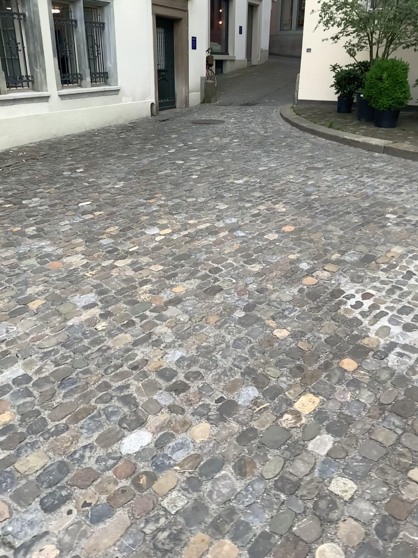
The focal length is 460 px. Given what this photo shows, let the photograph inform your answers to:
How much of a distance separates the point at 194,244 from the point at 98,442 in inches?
80.1

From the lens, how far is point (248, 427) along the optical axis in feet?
6.37

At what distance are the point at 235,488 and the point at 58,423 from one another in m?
0.80

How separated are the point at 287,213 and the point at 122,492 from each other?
124 inches

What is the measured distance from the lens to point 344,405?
205 centimetres

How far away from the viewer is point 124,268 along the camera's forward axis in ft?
10.8

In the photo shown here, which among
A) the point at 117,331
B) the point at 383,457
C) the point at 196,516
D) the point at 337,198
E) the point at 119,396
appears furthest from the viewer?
the point at 337,198

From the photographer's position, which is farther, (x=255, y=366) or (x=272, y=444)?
(x=255, y=366)

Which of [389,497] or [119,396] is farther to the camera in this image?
[119,396]

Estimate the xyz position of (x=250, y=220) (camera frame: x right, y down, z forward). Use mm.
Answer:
(377, -470, 4141)

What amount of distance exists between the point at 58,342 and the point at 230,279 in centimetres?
120

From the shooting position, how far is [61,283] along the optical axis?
10.1 feet

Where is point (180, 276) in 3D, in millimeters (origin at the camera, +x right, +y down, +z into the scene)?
(-187, 27, 3170)

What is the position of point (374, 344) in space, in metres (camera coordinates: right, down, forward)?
(0.88, 0.38, 2.46)

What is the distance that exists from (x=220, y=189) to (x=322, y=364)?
2947 mm

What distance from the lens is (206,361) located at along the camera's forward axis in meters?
2.34

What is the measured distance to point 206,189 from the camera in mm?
4906

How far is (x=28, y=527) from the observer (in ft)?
5.08

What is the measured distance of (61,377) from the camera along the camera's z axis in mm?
2234

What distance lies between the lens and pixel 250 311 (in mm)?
2758

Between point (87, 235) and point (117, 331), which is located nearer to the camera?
point (117, 331)

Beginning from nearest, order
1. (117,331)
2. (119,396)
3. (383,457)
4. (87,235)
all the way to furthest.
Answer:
1. (383,457)
2. (119,396)
3. (117,331)
4. (87,235)

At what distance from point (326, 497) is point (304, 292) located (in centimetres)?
149
